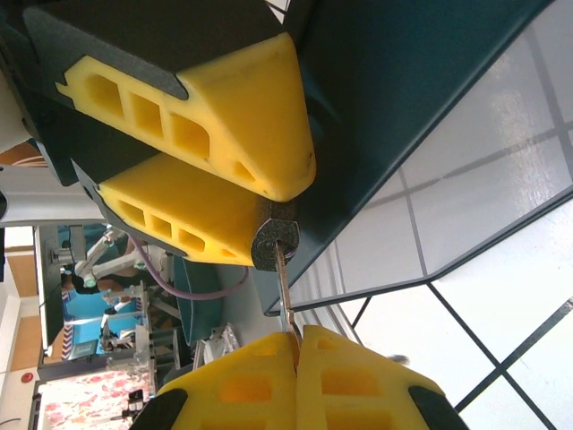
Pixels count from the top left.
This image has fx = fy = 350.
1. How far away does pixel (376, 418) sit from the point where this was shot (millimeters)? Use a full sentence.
The camera sees pixel (376, 418) at a depth of 58 millimeters.
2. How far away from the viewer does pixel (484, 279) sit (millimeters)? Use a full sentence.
Seen from the camera, pixel (484, 279) lies at a depth of 200 millimeters.
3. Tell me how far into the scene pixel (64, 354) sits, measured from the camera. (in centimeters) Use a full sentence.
Pixel (64, 354) sits 342.1 centimeters from the camera.
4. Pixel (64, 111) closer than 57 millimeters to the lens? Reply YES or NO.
NO
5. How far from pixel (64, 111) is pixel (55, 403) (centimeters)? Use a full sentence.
Pixel (64, 111) lies at a distance from pixel (55, 403) of about 426.7 centimeters.
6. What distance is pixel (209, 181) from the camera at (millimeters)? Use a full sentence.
Seen from the camera, pixel (209, 181) lies at a depth of 128 millimeters.
